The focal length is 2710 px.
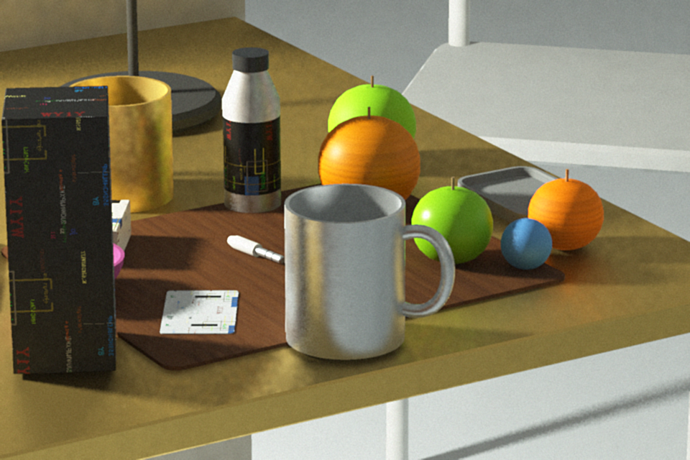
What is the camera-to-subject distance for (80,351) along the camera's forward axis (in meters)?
1.906

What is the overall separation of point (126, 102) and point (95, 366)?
0.433 meters

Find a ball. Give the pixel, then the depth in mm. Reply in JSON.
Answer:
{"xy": [526, 244], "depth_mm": 2079}

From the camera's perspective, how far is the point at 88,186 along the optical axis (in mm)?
1865

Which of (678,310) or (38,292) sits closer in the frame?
(38,292)

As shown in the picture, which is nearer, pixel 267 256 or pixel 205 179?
pixel 267 256

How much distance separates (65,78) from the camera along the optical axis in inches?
102.44

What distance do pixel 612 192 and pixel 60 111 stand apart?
2.692 meters

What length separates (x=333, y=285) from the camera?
191.4 centimetres

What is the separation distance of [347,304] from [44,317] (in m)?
0.213

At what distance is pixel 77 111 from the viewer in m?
1.862

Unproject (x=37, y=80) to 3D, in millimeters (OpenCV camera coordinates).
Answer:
(-294, -144, 2598)

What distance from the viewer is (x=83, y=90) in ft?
6.256

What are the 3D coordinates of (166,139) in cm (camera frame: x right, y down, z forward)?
(-14.8, -7.5, 224.3)

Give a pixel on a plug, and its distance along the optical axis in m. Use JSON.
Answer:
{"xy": [254, 249], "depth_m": 2.126}

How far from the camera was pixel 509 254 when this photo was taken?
2087 millimetres

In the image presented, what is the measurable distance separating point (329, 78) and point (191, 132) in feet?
0.685

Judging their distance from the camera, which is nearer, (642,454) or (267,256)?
(267,256)

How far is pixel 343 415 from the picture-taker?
3.619 metres
